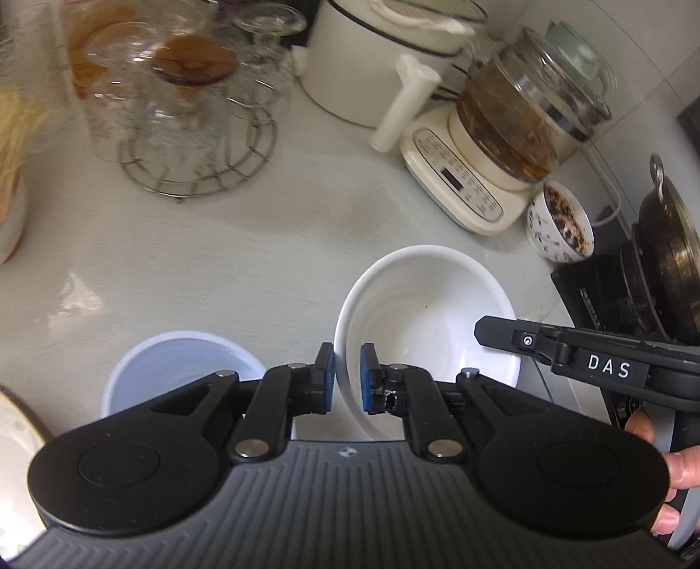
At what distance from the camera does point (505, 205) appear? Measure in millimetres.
364
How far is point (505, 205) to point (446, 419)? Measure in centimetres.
36
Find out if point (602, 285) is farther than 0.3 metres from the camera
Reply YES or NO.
YES
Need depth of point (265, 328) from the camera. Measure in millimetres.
254
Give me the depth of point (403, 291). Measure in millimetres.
191
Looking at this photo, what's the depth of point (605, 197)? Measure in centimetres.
61
